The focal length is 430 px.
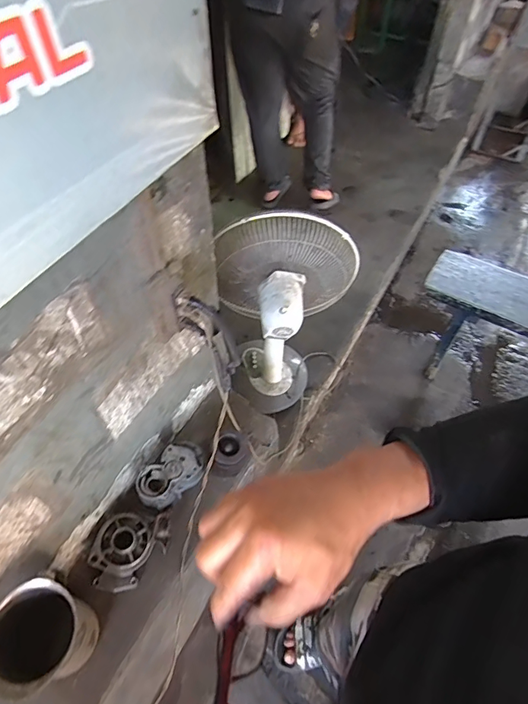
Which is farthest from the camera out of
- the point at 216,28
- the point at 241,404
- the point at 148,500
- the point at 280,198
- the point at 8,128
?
the point at 280,198

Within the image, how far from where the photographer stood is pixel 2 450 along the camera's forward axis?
54.3 centimetres

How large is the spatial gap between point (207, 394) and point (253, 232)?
0.408 metres

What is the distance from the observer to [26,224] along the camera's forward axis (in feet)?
1.302

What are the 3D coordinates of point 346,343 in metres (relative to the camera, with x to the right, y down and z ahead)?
(0.317, -0.031, 1.647)

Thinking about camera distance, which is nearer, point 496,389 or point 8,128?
point 8,128

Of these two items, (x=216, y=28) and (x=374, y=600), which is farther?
(x=216, y=28)

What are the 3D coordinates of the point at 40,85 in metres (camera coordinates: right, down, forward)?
(-0.190, -0.227, 0.363)

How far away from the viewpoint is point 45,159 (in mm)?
392

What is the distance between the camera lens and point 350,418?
1.635 meters

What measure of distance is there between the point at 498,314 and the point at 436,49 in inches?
67.20

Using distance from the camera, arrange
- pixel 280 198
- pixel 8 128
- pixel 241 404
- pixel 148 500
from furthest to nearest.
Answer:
pixel 280 198, pixel 241 404, pixel 148 500, pixel 8 128

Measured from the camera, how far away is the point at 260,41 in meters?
1.510

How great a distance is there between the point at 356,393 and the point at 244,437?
91.7cm

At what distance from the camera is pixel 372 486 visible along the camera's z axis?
322 millimetres

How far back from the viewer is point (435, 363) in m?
1.720

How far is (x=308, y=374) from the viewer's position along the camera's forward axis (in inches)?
57.40

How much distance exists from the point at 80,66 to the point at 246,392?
104.3 cm

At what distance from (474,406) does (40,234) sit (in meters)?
1.716

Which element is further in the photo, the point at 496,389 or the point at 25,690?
the point at 496,389

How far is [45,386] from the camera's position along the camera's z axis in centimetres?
56.5

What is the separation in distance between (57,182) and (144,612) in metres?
0.766

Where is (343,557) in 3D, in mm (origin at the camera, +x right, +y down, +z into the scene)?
(56, 145, 302)
